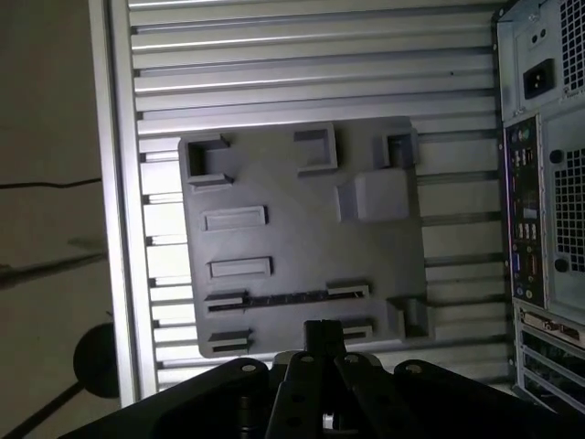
the depth at the tray @ (303, 238) in centimetres? Format: JSON
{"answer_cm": 33.4}
How distant is the surface at (88, 247) from the post @ (376, 194) in centimetres? Format: JSON
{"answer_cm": 119.0}
what is distance of the post @ (376, 194) to the camera
Report lengths in centimetres. Format: JSON
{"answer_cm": 19.7}
Where along the depth axis is the ram @ (285, 297), counting from the camera in centimetres? Format: JSON
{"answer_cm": 33.4}
